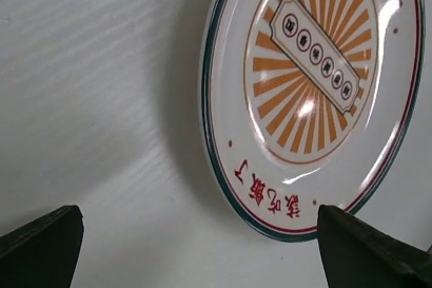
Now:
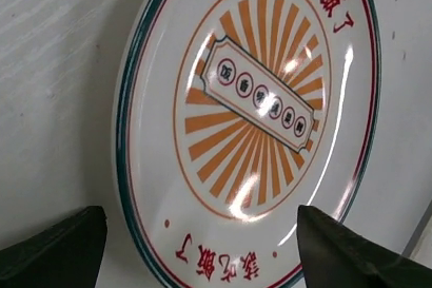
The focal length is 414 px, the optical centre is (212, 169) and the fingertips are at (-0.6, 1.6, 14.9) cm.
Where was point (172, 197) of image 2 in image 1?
[236, 123]
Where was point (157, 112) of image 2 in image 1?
[233, 47]
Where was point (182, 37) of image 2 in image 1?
out of view
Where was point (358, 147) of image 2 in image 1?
[395, 123]
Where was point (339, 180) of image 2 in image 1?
[374, 151]
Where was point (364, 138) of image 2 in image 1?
[402, 115]
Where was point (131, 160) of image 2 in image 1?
[211, 78]
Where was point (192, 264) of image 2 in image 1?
[246, 186]
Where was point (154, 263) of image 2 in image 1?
[219, 170]
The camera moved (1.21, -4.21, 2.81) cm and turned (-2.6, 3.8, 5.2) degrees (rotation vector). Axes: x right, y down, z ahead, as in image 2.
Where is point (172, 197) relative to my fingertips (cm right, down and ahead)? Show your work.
Match in image 1: (236, 123)
Lens distortion: small
Without the rotation = (236, 123) rotated by (2.6, -3.8, -5.2) degrees = (203, 103)
Shift in y = 103 - 197 = -94 px
Pixels from centre = 103 - 169 = -66 px
Depth = (focal length * move down - pixels from centre * move ahead) / shift = (414 * (-4.21) - (-66) * 2.81) / (-94) = (-1742.94 - (-185.46)) / (-94) = -1557.48 / (-94) = 16.6 cm
Right of the camera = (x - centre x) * depth / focal length = (172 - 212) * 16.6 / 414 = -1.6 cm
Down from the camera = (y - centre y) * depth / focal length = (197 - 169) * 16.6 / 414 = 1.1 cm
Offset = (right, down, depth) - fingertips = (-1.6, 1.1, 16.6) - (-0.6, 1.6, 14.9) = (-1.0, -0.5, 1.7) cm
Between the fingers? maybe
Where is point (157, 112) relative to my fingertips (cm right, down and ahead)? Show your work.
Match in image 1: (233, 47)
Lens distortion: small
Without the rotation = (233, 47) rotated by (2.6, -3.8, -5.2) degrees = (194, 26)
Shift in y = 26 - 112 = -86 px
Pixels from centre = 26 - 169 = -143 px
Depth = (focal length * move down - pixels from centre * move ahead) / shift = (414 * (-4.21) - (-143) * 2.81) / (-86) = (-1742.94 - (-401.83)) / (-86) = -1341.11 / (-86) = 15.6 cm
Right of the camera = (x - centre x) * depth / focal length = (157 - 212) * 15.6 / 414 = -2.1 cm
Down from the camera = (y - centre y) * depth / focal length = (112 - 169) * 15.6 / 414 = -2.1 cm
Offset = (right, down, depth) - fingertips = (-2.1, -2.1, 15.6) - (-0.6, 1.6, 14.9) = (-1.5, -3.7, 0.7) cm
Between the fingers? no
